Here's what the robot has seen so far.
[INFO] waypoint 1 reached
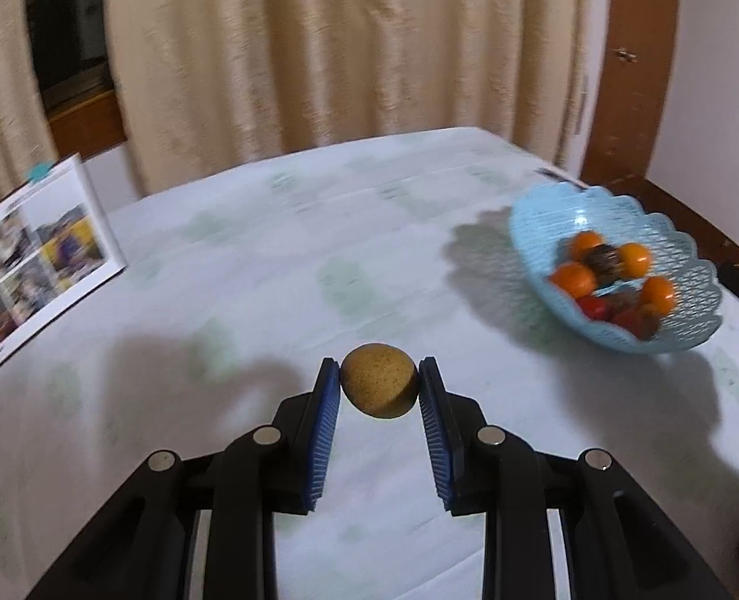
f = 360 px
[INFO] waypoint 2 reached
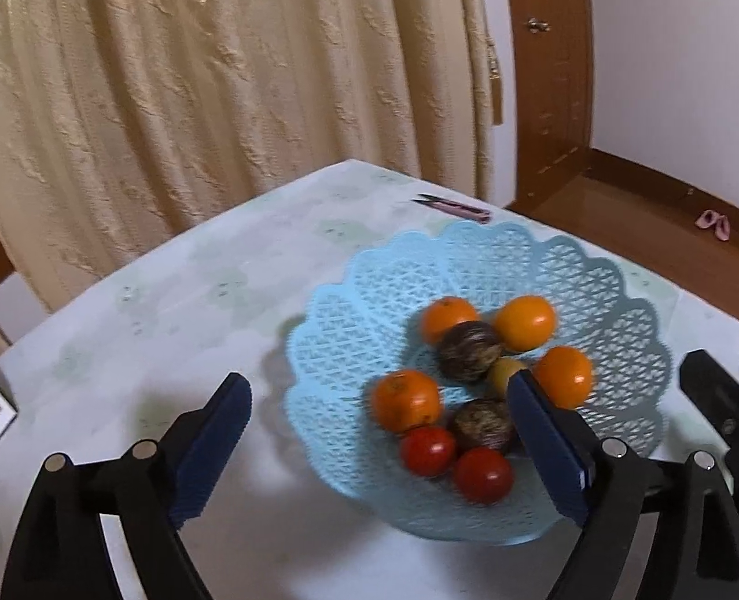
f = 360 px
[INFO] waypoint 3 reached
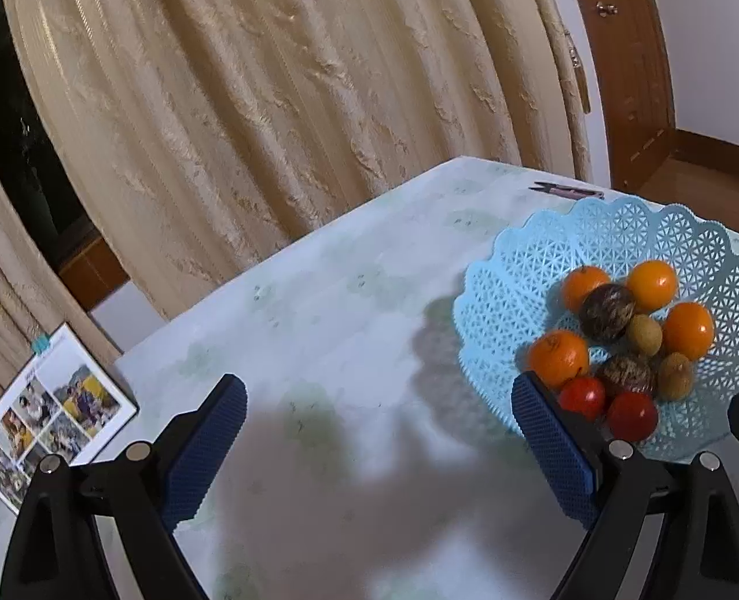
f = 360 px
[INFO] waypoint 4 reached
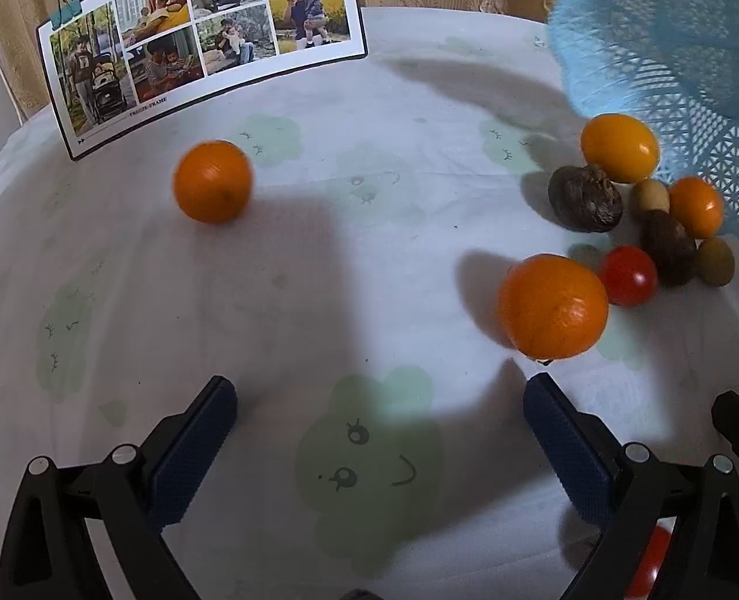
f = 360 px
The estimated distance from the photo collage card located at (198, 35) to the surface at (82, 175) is 6 inches.
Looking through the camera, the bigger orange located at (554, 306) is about 4 inches away.
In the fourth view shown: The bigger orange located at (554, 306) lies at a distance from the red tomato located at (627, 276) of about 2 inches.
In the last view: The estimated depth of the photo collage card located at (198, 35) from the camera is 8 inches.
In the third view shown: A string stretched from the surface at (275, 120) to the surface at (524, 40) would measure 24 inches.
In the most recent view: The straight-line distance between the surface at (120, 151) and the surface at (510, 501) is 13 inches.
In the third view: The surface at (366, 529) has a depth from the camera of 7 inches.
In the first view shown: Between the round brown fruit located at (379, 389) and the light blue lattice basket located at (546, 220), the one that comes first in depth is the round brown fruit.
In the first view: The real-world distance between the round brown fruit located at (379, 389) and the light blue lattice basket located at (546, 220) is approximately 11 inches.
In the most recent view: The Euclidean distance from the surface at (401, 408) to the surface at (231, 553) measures 3 inches.
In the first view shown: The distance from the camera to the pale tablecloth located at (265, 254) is 13 inches.
